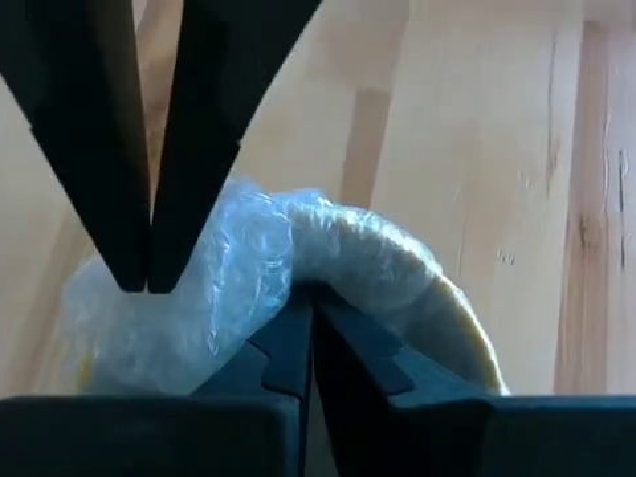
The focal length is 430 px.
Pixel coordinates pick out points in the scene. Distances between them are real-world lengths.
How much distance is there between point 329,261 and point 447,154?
107 millimetres

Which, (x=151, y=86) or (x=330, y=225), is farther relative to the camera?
(x=151, y=86)

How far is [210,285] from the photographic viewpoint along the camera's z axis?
0.08 m

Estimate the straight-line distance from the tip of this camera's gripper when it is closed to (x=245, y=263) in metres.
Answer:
0.03

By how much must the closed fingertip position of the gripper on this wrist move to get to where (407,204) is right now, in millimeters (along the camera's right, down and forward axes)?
(34, -32, 64)

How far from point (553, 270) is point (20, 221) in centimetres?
21.2

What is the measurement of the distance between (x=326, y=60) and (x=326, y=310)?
13.3 cm

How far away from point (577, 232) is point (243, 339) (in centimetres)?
15.4

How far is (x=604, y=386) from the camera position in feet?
0.55

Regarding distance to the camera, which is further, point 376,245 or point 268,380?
point 376,245

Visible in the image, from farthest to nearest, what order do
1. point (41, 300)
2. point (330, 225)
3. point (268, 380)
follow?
point (41, 300) > point (330, 225) > point (268, 380)

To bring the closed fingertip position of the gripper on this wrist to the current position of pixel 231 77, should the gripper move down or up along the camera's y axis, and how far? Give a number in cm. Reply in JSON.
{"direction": "up", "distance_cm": 3.9}

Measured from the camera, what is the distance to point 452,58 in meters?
0.19

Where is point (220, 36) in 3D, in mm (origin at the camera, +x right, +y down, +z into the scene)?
(-11, -23, 49)

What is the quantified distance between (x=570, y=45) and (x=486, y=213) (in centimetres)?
9.0

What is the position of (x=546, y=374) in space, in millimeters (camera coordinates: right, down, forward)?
(85, 51, 167)

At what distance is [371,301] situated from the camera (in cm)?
9.6

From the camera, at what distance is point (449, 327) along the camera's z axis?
0.10 meters

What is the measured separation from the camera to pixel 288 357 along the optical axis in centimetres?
6.8

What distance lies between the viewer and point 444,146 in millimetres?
180

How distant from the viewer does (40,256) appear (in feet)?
0.52

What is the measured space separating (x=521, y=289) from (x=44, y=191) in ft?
0.64

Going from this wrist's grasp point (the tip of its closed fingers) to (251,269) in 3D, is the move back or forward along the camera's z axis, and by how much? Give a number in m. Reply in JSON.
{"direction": "back", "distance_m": 0.023}

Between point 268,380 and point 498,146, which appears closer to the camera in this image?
point 268,380

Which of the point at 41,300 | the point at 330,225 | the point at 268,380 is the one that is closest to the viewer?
the point at 268,380

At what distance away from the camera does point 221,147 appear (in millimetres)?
59

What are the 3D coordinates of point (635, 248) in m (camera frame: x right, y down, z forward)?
(0.126, 0.004, 0.181)
